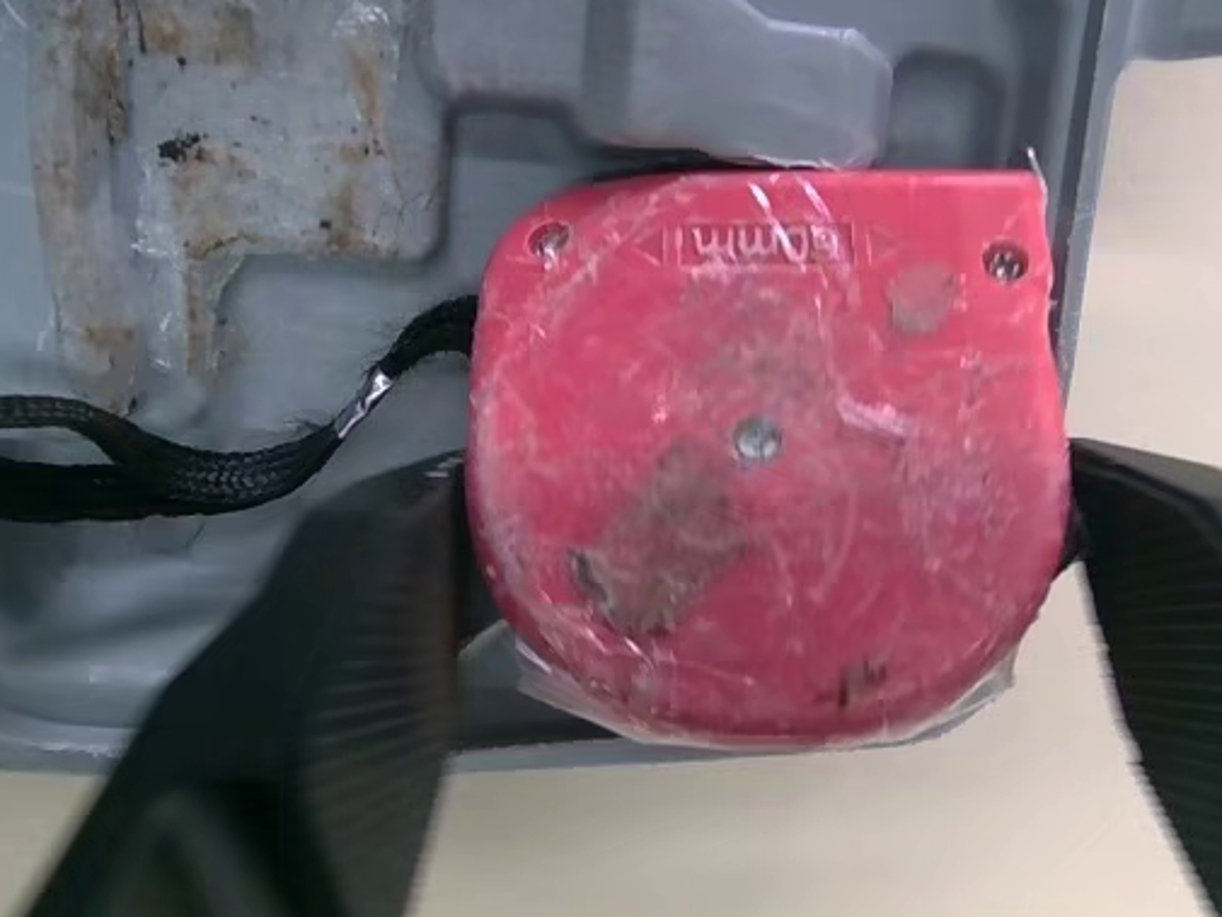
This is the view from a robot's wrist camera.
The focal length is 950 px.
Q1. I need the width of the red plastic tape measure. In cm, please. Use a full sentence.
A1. The real width of the red plastic tape measure is roughly 5.6 cm.

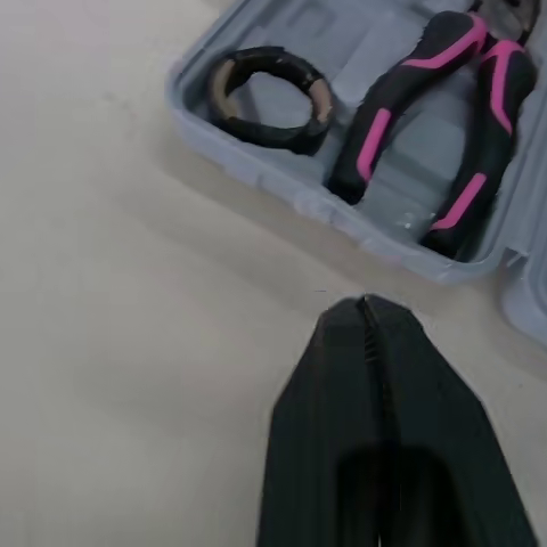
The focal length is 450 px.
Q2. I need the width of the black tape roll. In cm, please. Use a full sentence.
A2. The real width of the black tape roll is roughly 4.3 cm.

